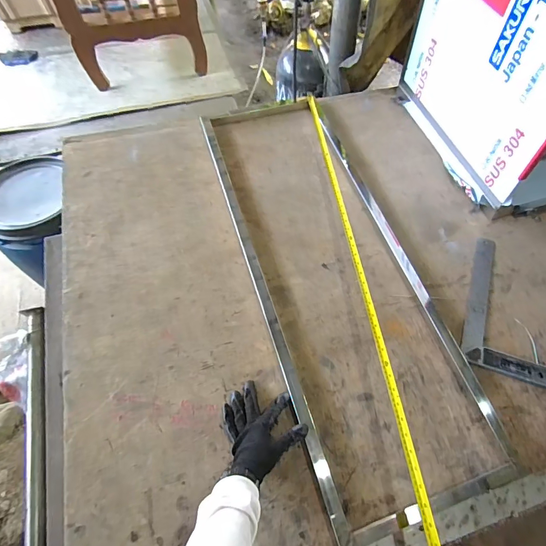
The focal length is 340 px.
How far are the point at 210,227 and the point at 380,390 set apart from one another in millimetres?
567

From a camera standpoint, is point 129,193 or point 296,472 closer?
point 296,472

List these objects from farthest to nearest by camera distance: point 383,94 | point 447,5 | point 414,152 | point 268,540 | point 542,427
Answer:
point 383,94 → point 414,152 → point 447,5 → point 542,427 → point 268,540

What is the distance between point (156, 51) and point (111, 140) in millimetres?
1240

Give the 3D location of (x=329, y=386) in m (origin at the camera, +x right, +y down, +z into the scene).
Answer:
(0.120, 0.236, 0.678)

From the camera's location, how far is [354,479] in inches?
23.04

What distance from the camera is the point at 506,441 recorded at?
23.22 inches

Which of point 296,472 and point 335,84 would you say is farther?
point 335,84

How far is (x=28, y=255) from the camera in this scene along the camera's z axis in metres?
1.55

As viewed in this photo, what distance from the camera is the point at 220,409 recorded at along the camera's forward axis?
2.188 ft

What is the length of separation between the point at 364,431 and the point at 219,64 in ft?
7.38

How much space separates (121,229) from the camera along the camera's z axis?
0.92 meters

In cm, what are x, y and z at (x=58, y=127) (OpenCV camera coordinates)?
(-99.3, -66.7, 180.6)

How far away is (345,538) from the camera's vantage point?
0.52m

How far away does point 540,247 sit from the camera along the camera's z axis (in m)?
0.83

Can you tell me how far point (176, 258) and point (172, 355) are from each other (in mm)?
248

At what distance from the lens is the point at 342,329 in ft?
2.44

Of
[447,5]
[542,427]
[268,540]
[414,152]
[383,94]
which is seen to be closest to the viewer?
[268,540]

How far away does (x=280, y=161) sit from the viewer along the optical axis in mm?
1025

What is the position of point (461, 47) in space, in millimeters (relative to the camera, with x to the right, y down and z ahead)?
(467, -547, 846)

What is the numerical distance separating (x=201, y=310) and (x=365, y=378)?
0.39 metres

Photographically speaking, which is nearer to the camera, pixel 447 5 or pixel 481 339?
pixel 481 339

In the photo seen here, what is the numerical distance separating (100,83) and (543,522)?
2693mm
